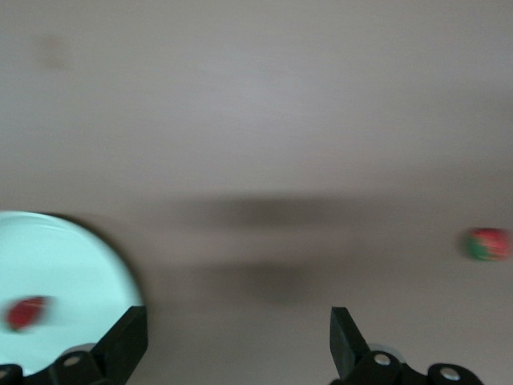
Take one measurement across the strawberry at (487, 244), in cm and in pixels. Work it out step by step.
True size ~ 3.2 cm
Edges: (487, 228), (487, 260)
Size in pixels = 260 - 228 = 32 px
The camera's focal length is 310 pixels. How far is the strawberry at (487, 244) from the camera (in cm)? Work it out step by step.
Depth = focal length * true size / size in pixels = 310 * 3.2 / 32 = 31.0 cm
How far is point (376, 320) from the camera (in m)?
0.310
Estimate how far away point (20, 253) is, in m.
0.301
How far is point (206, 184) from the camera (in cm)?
29.1
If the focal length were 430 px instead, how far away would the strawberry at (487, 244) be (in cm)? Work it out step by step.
Depth = focal length * true size / size in pixels = 430 * 3.2 / 32 = 43.0 cm
